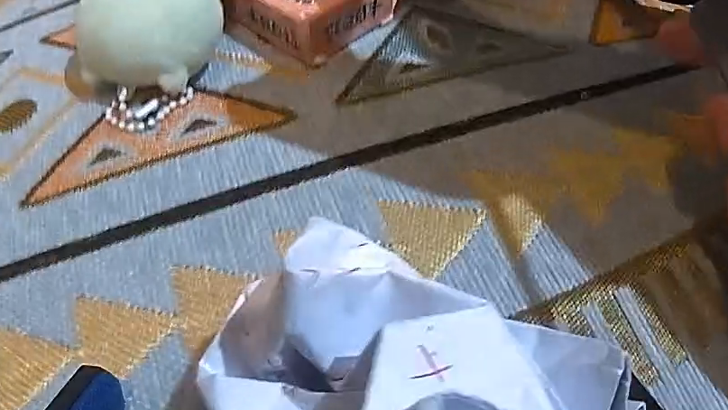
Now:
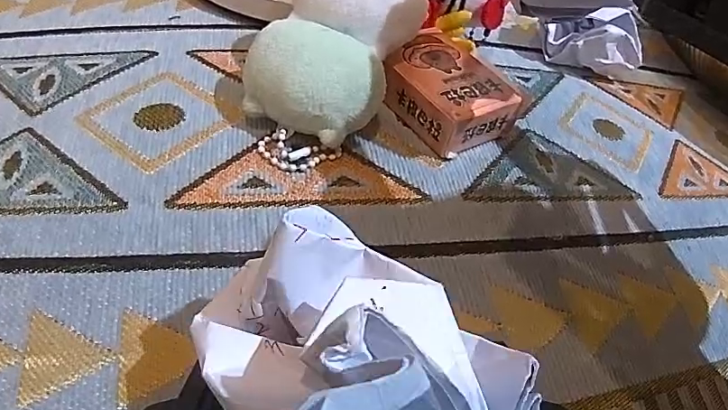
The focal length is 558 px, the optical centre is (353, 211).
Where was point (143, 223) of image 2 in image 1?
[2, 232]
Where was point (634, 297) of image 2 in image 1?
[570, 171]
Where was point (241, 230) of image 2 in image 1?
[92, 211]
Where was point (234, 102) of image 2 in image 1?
[78, 76]
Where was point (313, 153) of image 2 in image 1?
[162, 103]
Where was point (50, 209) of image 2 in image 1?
out of view
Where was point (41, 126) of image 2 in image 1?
out of view
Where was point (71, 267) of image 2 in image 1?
out of view
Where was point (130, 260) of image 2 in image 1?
out of view
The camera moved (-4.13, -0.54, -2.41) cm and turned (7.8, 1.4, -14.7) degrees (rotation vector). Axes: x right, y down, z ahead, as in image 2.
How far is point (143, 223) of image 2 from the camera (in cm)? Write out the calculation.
Match in image 1: (2, 232)
Lens distortion: too large to triangulate
Depth ≈ 15.6 cm
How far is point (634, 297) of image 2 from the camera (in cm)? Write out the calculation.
Match in image 1: (570, 171)
Lens distortion: too large to triangulate
Depth ≈ 17.4 cm
